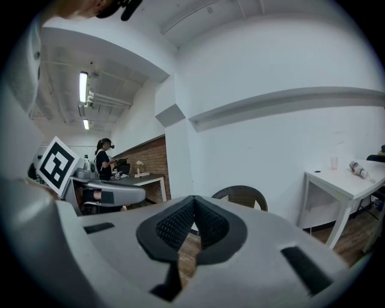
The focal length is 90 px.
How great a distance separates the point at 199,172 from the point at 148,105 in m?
1.780

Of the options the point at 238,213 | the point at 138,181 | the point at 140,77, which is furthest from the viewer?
the point at 140,77

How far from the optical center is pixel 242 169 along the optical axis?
0.846 metres

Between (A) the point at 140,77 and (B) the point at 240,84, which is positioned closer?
(B) the point at 240,84

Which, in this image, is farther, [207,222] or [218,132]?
[218,132]

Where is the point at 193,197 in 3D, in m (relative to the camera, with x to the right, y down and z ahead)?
(0.001, 0.055, 0.102)

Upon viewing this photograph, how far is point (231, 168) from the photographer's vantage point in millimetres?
914

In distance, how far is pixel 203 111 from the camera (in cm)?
92.7

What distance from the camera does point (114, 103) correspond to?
2.060 meters

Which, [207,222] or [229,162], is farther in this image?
[229,162]

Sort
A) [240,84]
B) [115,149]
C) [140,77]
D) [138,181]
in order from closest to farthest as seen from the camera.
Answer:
[240,84]
[138,181]
[140,77]
[115,149]

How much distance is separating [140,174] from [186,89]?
5.302 ft

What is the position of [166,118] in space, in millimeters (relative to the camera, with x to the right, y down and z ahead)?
(-347, -432, 1129)

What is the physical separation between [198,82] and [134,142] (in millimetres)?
1967

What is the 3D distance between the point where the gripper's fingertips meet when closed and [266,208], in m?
0.750

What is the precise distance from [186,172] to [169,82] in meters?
1.168

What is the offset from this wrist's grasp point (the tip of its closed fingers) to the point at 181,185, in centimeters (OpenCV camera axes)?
(-14.7, 37.2, 96.1)

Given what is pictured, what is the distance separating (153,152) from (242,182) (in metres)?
1.627

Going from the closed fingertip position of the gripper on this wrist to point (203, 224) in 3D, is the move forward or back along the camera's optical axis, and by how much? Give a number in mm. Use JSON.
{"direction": "back", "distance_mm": 25}

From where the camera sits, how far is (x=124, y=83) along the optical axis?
6.113ft

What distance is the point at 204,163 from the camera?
109.2cm

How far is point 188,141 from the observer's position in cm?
100.9

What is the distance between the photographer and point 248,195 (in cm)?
73.0

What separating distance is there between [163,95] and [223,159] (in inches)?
42.95

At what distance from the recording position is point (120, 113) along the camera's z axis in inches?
129.06

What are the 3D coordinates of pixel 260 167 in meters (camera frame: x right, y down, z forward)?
(0.642, 0.147, 0.751)

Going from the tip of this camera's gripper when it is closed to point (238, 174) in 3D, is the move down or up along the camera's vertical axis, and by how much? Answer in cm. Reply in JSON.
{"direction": "down", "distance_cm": 18.7}
